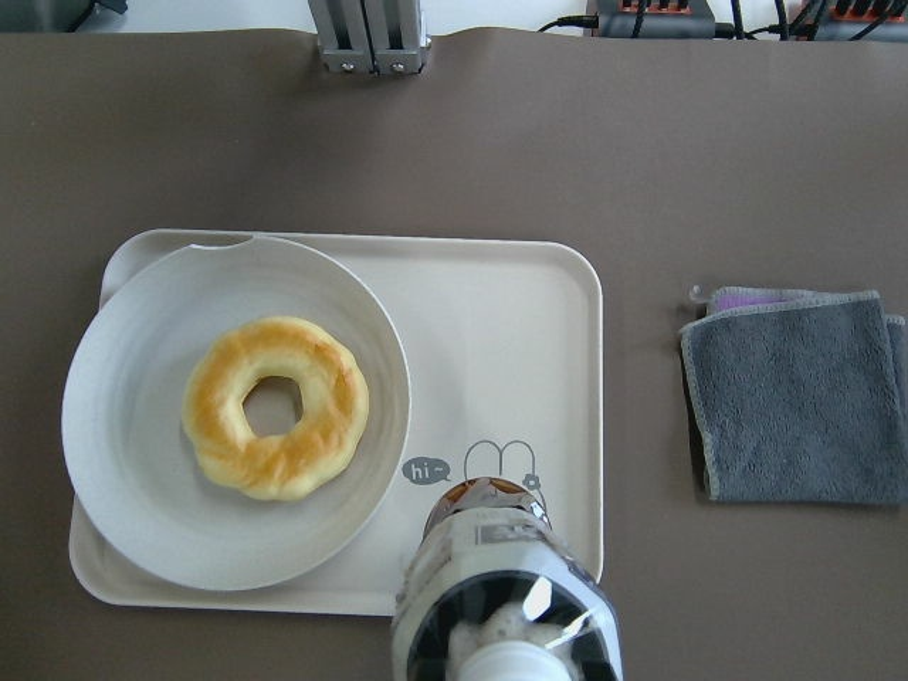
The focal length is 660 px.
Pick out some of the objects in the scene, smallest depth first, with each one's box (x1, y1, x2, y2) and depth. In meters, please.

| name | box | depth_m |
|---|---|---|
| clear plastic bottle | [392, 478, 623, 681] | 0.182 |
| ring-shaped bread | [182, 316, 369, 501] | 0.370 |
| white round plate | [62, 237, 410, 590] | 0.388 |
| gray cloth | [681, 288, 908, 504] | 0.395 |
| white rectangular tray | [70, 230, 603, 616] | 0.406 |

